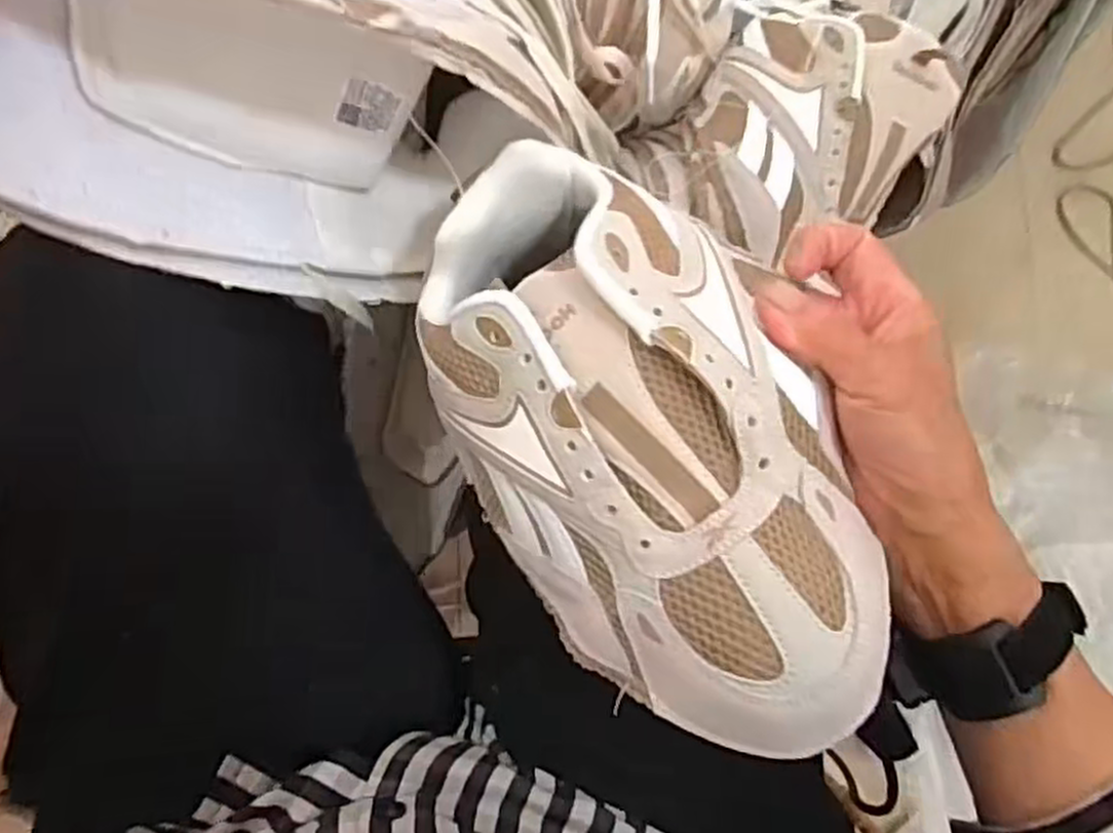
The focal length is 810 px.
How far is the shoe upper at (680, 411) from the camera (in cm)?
30.8
